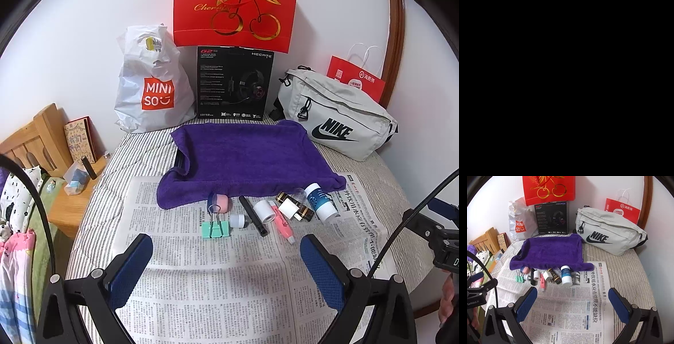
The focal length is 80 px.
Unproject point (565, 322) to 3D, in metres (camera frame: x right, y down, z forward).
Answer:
(-0.017, 0.190, 0.200)

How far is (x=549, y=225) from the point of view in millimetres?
517

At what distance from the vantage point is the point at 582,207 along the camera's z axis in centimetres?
48.6

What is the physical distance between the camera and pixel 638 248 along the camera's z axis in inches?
20.57

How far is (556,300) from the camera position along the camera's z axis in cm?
24.9

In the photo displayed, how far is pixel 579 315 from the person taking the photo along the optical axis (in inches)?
8.48

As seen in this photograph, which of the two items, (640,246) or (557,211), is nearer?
(557,211)

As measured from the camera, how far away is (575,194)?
368 millimetres

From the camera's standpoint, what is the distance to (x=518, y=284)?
29.2 cm

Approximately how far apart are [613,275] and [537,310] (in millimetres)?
329

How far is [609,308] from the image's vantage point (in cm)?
22.5

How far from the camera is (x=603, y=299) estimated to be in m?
0.246

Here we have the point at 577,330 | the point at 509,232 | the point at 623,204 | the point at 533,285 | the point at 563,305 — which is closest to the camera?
the point at 577,330

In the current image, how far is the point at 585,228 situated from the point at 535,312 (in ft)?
1.455

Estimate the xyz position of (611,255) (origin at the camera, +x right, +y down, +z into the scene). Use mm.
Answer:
(223, -26, 414)

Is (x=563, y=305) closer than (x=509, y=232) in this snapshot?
Yes

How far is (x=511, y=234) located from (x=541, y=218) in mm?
280

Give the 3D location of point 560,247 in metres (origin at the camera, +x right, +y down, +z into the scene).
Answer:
(-0.054, -0.068, 0.450)

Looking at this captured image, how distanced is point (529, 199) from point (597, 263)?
1.828ft

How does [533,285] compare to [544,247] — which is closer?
[533,285]

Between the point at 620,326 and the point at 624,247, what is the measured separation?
0.356 m

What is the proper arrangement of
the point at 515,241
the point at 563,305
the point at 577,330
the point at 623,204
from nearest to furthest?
the point at 577,330, the point at 563,305, the point at 623,204, the point at 515,241

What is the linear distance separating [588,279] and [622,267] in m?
0.193
